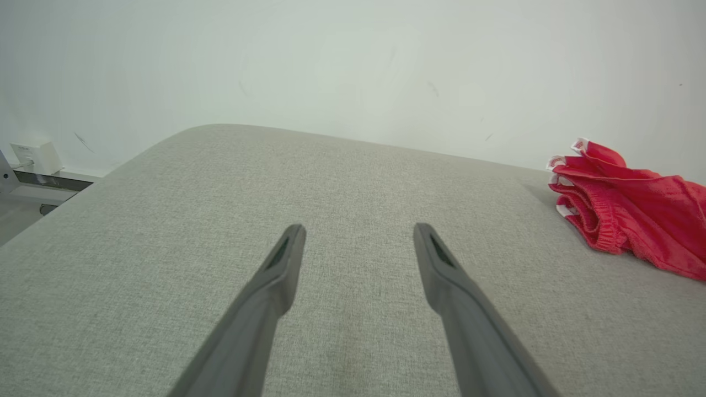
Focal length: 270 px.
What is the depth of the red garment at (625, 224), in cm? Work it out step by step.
Real size ≈ 9.1 cm
Edge pixels: (615, 254), (645, 170)
Apparent size = √((645 − 615)² + (254 − 170)²) = 89 px
Distance = focal length × real size / apparent size = 270 × 9.1 / 89 = 27.6 cm
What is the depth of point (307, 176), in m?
0.326
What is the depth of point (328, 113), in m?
0.632
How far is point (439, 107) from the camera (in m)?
0.613
